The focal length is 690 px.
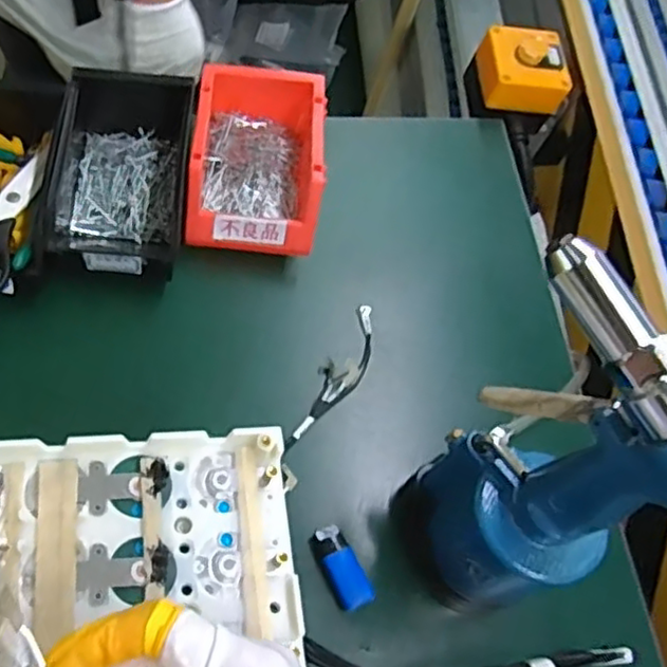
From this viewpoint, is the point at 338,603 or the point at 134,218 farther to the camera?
the point at 134,218

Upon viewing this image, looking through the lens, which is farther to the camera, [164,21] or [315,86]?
[164,21]

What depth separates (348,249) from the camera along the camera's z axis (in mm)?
640

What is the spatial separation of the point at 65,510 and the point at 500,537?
243 mm

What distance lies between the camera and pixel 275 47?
5.249 feet

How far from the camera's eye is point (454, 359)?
0.605 meters

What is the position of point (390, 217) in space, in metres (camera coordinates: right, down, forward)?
(0.046, -0.107, 0.664)

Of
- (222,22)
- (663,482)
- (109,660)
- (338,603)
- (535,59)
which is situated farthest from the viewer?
(222,22)

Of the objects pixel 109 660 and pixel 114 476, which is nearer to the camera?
pixel 109 660

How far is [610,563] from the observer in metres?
0.556

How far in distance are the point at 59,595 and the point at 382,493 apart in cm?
28.3

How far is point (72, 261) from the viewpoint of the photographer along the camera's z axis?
53.6 centimetres

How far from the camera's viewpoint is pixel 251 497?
0.350 m

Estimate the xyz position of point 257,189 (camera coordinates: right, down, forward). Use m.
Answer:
(-0.071, -0.125, 0.605)

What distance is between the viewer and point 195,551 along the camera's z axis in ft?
1.096

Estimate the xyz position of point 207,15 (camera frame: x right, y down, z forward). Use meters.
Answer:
(-0.287, -0.699, 1.518)

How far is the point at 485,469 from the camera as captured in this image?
1.417ft

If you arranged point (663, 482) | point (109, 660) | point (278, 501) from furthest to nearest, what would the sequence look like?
point (278, 501) → point (663, 482) → point (109, 660)

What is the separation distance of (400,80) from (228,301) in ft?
3.429

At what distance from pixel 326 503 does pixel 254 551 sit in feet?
0.608

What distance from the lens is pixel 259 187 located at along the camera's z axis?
0.605 m

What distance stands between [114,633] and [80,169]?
0.463m

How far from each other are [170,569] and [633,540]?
1.376ft
